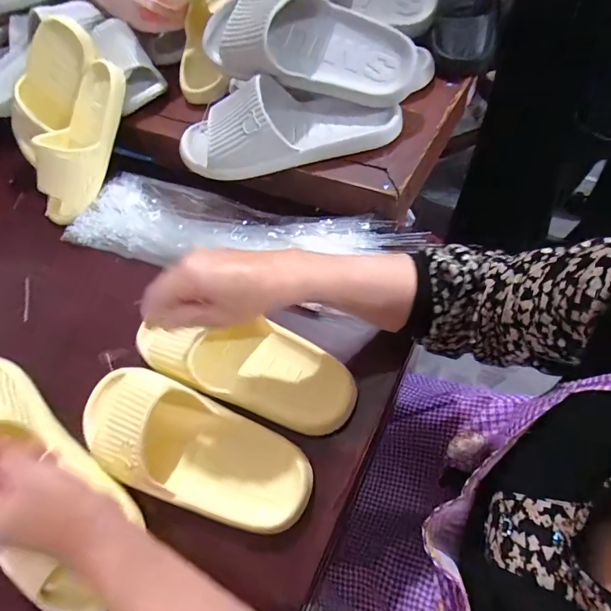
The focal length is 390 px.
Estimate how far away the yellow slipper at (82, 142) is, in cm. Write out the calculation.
Opposite edges: (100, 59), (53, 223)
True size across the line of sight: about 25.7 cm
Size in the image = sqrt((100 - 53)^2 + (223 - 59)^2) = 171 px
Distance = focal length * true size / size in the image = 390 * 25.7 / 171 = 58.6 cm
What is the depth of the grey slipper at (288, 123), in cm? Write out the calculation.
Opposite edges: (181, 159), (400, 106)
True size across the line of sight: about 28.3 cm
Size in the image = sqrt((400 - 181)^2 + (159 - 106)^2) = 225 px
Distance = focal length * true size / size in the image = 390 * 28.3 / 225 = 49.1 cm
